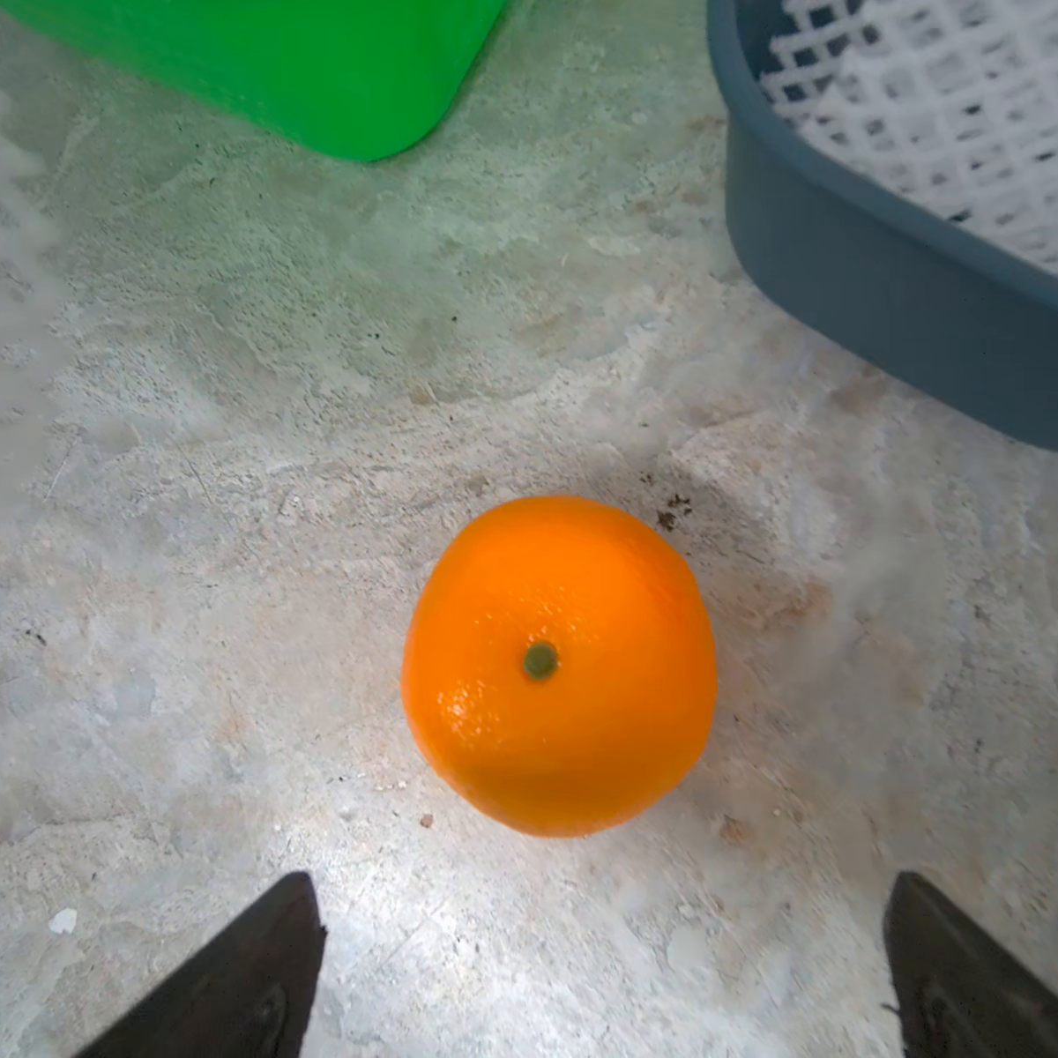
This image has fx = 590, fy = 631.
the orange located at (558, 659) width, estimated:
7.1 cm
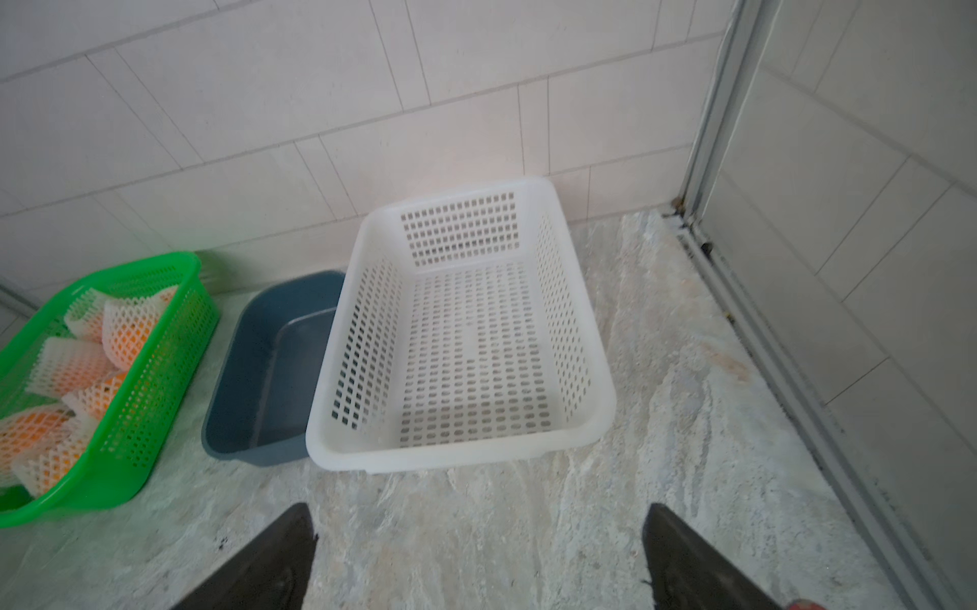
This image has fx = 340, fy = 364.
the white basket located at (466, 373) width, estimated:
26.6 cm
